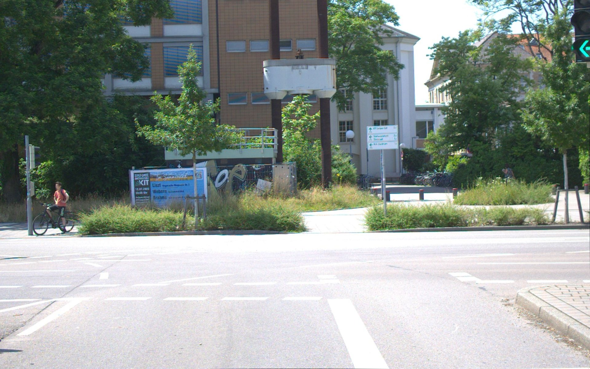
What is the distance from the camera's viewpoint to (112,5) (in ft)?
161

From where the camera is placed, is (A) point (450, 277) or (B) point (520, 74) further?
(B) point (520, 74)

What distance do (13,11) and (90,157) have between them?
396 inches

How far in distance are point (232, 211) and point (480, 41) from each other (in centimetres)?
3339

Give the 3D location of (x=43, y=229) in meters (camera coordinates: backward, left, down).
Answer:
(-36.71, 8.69, 1.67)

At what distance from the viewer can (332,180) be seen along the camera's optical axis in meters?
52.0

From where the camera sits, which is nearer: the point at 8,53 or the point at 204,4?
the point at 8,53

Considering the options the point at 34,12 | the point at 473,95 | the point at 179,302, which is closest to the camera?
the point at 179,302

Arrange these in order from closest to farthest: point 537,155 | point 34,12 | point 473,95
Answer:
point 34,12 → point 537,155 → point 473,95

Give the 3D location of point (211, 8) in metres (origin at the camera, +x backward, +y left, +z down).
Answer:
(-73.17, 5.69, -11.90)

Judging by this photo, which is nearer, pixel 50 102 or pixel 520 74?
pixel 50 102

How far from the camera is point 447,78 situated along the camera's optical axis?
2880 inches

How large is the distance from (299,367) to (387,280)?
6.15 meters

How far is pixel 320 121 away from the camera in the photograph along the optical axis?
62495mm

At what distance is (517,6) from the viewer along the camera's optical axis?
6550cm

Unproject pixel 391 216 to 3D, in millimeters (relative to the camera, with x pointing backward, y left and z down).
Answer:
(-33785, -3162, 1153)

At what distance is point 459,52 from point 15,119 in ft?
122

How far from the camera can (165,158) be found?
52.8 m

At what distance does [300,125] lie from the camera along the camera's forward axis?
61.8 m

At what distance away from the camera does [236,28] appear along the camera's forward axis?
73.1 metres

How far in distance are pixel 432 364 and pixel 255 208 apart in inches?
1371

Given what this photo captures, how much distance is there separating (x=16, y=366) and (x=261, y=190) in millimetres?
36442

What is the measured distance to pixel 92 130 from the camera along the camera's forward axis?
47.1 m
